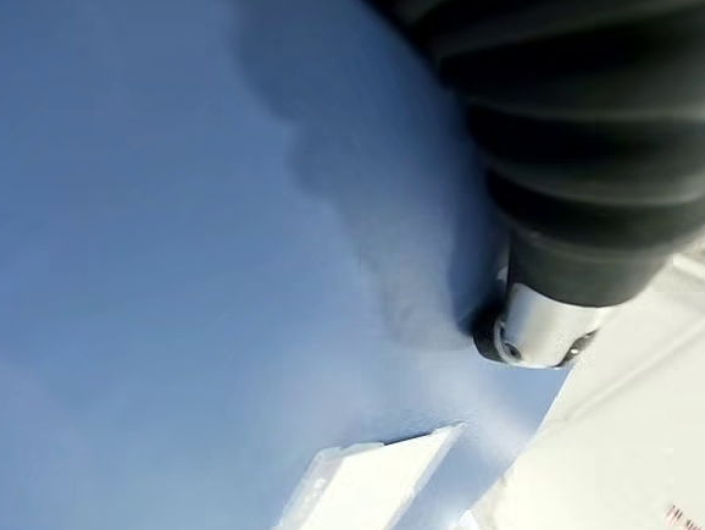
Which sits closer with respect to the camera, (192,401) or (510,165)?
(510,165)

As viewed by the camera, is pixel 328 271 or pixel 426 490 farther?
pixel 426 490

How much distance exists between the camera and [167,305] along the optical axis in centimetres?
7.5

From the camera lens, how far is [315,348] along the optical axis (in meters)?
0.115

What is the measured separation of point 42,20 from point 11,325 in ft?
0.176

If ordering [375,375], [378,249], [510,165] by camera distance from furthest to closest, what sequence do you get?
[375,375] > [378,249] > [510,165]

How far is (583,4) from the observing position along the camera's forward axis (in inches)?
1.51

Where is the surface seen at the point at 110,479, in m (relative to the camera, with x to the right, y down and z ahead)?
(-0.065, 0.058, 0.102)

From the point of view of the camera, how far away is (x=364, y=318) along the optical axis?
111 millimetres

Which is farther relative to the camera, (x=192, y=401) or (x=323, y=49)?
(x=192, y=401)

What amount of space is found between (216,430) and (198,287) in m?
0.057

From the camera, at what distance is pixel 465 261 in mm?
100

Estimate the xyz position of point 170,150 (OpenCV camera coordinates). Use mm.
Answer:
(-35, -22, 78)

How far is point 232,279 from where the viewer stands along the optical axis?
8.4 centimetres

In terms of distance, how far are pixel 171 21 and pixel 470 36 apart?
5.0 cm

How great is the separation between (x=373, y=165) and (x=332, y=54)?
0.071 ft

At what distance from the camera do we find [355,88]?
73mm

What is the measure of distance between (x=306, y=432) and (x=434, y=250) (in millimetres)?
80

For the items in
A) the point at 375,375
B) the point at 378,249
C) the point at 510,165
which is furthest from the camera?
the point at 375,375

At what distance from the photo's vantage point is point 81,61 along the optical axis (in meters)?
0.066

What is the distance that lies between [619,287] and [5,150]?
0.113m

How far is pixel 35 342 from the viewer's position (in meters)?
0.073

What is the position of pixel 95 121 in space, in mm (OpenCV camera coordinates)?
(-45, -25, 71)
